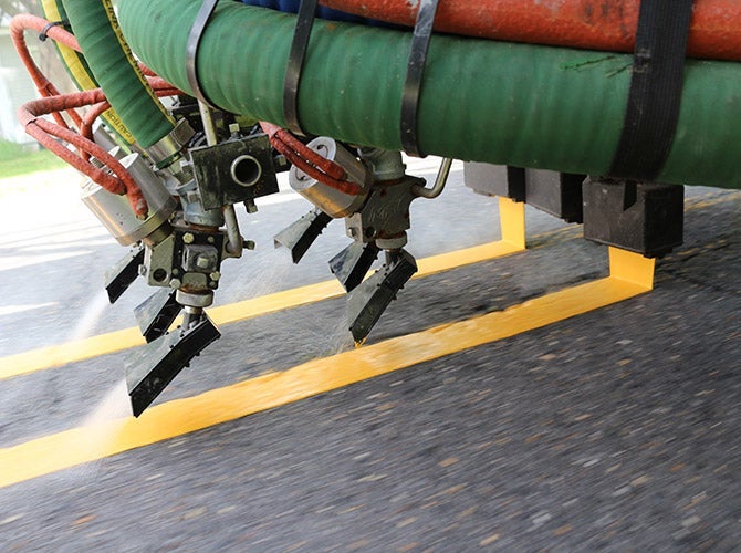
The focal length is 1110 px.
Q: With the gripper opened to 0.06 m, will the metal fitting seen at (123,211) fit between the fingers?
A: No.
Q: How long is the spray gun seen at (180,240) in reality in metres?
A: Around 0.46 m.
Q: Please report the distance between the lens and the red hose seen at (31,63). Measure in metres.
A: Around 1.82 m.
